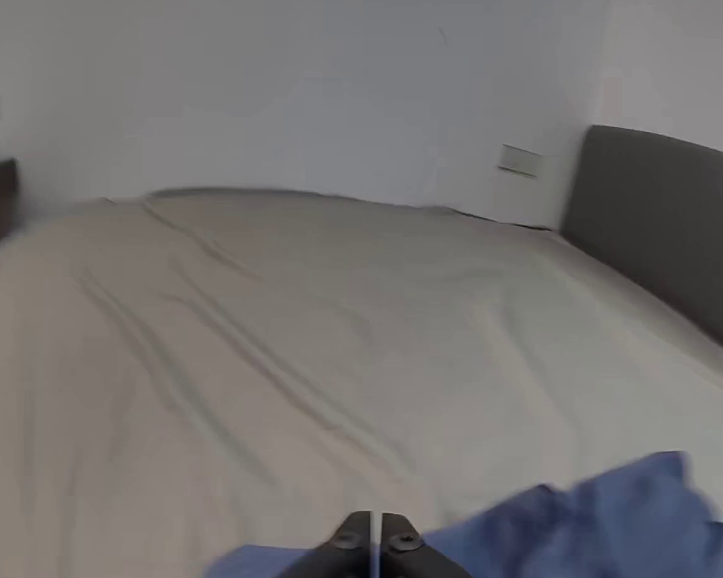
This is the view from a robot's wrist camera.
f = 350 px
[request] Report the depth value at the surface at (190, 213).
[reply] About 0.962 m.
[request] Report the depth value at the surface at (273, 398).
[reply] About 0.324 m.
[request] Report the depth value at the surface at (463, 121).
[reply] About 1.194 m.
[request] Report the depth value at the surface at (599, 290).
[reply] About 0.874 m.
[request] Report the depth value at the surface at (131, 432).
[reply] About 0.256 m.
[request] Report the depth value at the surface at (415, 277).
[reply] About 0.693 m.
